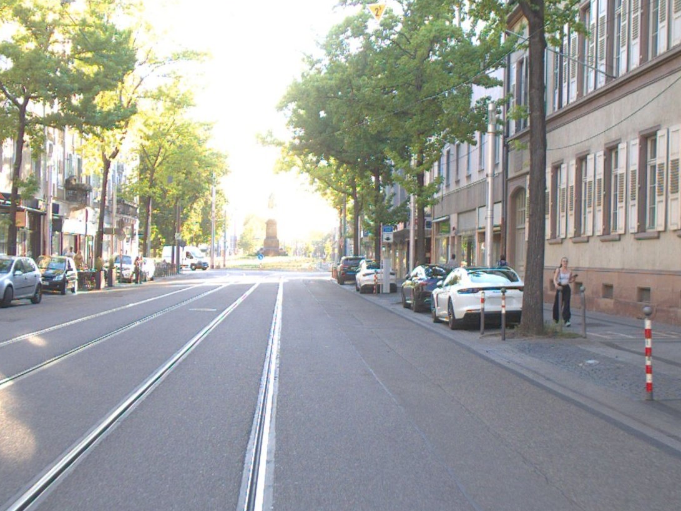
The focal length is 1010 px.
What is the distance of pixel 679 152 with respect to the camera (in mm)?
23674

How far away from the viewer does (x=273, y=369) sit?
14069 millimetres

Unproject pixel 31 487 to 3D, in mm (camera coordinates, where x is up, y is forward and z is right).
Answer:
(-1456, 6587, -2034)

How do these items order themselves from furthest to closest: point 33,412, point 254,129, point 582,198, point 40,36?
point 254,129 → point 40,36 → point 582,198 → point 33,412

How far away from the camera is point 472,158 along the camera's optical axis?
2021 inches

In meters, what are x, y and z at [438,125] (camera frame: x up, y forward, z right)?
(4.48, 36.67, 3.55)

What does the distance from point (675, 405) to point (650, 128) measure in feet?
51.9

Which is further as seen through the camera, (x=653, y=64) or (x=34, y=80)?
(x=34, y=80)

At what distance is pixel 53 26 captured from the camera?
3512cm

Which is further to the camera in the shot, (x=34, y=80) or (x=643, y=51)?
(x=34, y=80)

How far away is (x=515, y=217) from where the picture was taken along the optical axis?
4164cm

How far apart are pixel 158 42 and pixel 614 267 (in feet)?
102

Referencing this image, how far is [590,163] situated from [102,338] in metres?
17.8

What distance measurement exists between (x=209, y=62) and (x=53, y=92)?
22.7m

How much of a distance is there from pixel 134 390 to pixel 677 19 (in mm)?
17791

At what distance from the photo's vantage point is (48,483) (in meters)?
6.77

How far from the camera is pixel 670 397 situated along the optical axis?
11.8m

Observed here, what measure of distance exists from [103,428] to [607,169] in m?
23.1

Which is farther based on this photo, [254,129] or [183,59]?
[254,129]

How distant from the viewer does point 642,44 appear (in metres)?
26.5

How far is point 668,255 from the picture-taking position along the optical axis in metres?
24.5

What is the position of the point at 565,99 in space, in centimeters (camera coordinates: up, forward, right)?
(492, 3348, 742)

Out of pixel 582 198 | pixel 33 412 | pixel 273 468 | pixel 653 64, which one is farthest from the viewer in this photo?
pixel 582 198
